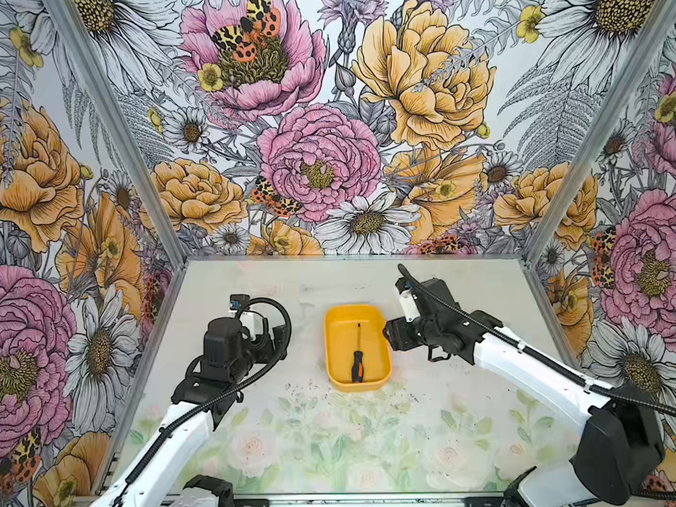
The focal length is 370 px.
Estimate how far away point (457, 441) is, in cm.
86.0
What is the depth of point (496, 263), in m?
1.24
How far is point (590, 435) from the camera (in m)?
0.43
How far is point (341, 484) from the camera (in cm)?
80.1
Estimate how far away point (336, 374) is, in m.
0.95
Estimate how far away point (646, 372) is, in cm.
81.7
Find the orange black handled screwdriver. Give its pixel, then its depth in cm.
(358, 370), 94.0 cm
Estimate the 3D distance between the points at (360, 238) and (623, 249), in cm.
70.3
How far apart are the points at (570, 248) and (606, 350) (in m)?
0.31
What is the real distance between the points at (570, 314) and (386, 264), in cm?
56.6
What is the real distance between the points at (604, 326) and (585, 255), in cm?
20.1
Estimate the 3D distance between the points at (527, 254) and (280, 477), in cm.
103.6
